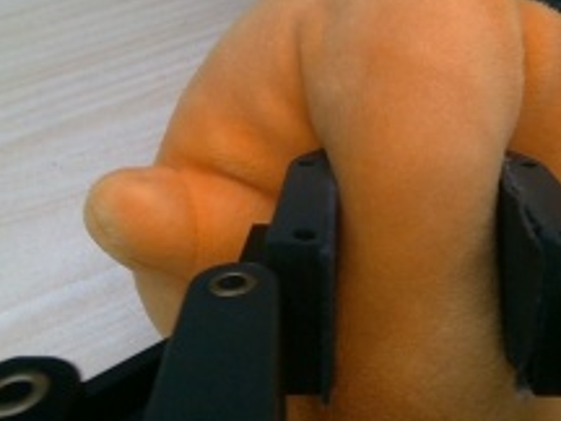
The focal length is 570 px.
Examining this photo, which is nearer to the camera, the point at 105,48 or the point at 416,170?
the point at 416,170

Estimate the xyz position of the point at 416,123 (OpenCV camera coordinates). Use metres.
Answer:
(0.021, -0.013, 0.084)

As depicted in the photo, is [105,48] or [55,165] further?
[105,48]

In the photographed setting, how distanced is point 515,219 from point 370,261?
23 mm

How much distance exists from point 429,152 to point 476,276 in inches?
0.82

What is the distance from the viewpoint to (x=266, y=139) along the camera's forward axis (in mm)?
113

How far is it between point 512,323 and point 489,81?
0.123ft

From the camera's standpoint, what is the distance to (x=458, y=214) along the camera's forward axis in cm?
8.4

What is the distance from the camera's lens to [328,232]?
79mm

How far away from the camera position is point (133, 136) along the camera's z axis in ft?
0.658

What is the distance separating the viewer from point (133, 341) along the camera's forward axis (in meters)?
0.169

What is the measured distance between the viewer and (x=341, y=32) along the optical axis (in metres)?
0.095

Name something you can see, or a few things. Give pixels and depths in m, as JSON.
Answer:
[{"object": "plush toy", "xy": [424, 92], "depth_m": 0.084}]

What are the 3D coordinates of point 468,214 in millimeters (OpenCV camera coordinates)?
(29, 1, 85)

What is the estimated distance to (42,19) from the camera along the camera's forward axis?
9.15 inches

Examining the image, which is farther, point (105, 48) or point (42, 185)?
point (105, 48)

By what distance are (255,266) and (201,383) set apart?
2.1 cm

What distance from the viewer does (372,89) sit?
0.288 feet
